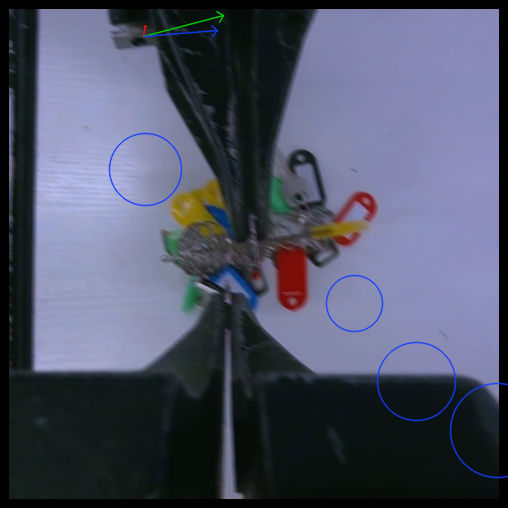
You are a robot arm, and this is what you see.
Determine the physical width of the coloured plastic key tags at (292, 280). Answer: about 0.022 meters
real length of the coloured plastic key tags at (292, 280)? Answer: about 0.045 meters
